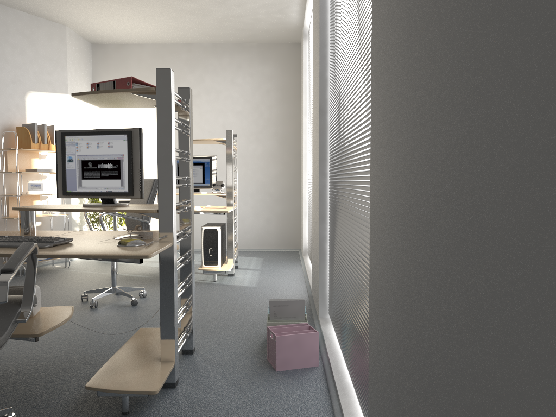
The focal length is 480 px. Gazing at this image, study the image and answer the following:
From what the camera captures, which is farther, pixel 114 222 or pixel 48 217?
pixel 48 217

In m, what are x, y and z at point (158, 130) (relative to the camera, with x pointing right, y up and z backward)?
(-0.57, 0.37, -2.31)

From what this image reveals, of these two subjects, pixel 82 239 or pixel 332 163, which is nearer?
pixel 82 239

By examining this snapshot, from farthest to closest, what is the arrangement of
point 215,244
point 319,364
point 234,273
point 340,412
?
point 234,273
point 215,244
point 319,364
point 340,412

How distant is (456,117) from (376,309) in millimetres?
731

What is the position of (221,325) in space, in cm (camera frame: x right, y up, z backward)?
(-40, -83, -343)

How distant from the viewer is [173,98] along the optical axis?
7.70ft

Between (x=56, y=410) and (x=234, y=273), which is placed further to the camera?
(x=234, y=273)

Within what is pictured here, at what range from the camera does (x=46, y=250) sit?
2.07 m

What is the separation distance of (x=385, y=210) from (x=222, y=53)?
622 centimetres

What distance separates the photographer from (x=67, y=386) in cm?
242

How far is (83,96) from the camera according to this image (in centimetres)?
245

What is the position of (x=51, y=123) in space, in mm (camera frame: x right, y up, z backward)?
(-2800, 1049, -5947)

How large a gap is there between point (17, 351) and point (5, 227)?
9.45 ft

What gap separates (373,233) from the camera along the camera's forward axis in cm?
133

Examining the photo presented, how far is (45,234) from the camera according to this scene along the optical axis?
269 centimetres

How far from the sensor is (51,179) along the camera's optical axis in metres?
5.96

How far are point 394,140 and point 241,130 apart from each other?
5998 mm

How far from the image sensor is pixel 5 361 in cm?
274

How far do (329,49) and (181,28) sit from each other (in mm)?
3518

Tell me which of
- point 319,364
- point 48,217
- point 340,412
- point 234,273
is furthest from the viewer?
point 48,217

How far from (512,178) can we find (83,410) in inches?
86.6

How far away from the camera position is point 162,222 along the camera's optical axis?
2337 mm
